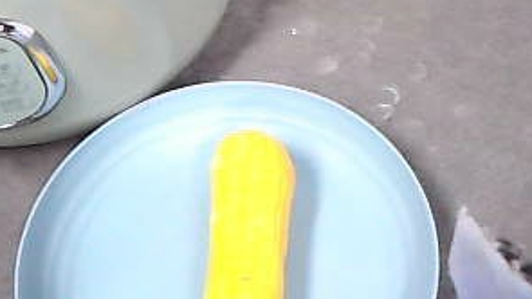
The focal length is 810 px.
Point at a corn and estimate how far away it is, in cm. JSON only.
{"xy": [251, 170], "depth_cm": 38.9}
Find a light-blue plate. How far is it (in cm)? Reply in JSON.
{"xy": [112, 254], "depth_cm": 41.2}
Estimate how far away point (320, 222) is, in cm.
40.4
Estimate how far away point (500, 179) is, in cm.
40.5
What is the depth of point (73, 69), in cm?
40.5
